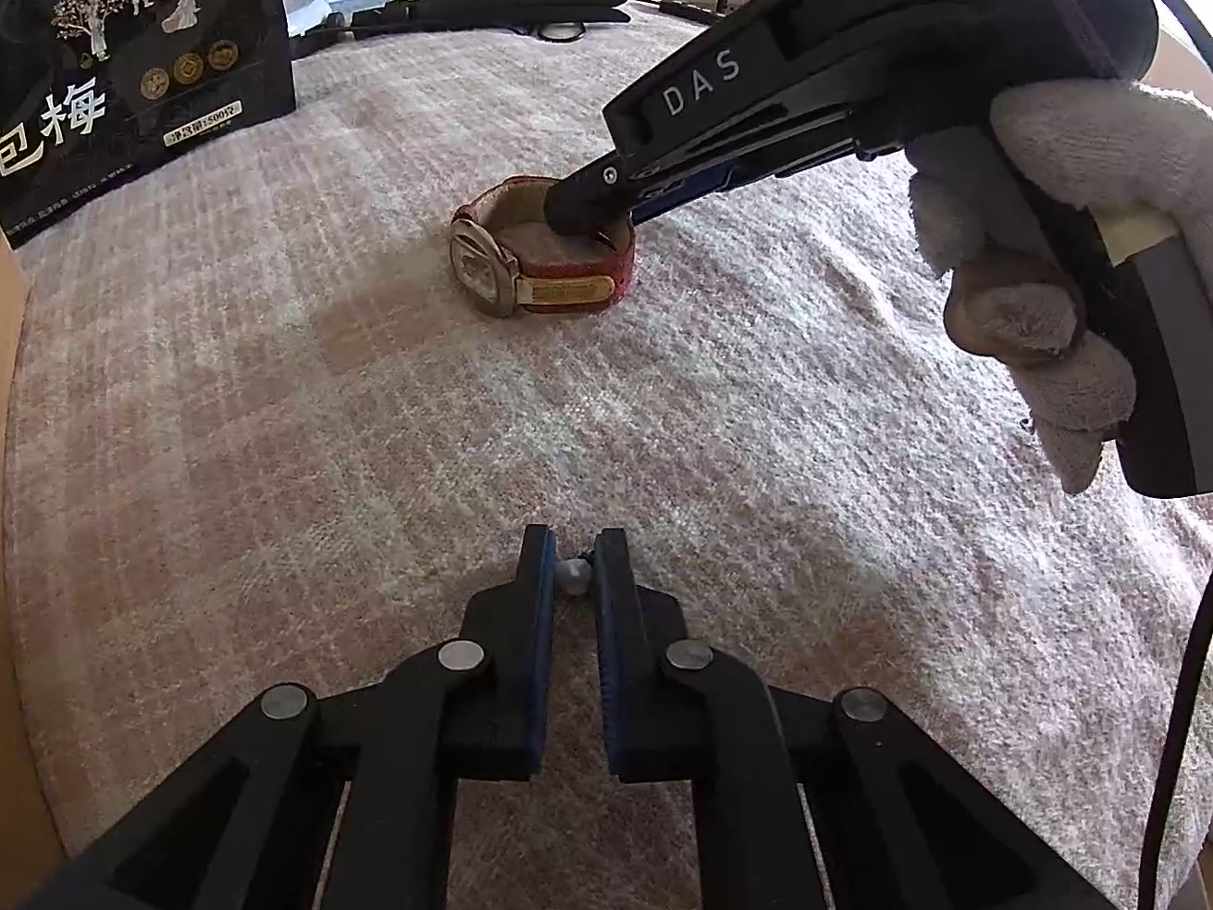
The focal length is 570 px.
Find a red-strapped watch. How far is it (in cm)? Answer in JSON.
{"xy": [507, 255], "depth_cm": 16.0}
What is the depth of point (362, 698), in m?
0.072
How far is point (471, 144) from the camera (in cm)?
23.6
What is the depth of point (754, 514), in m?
0.137
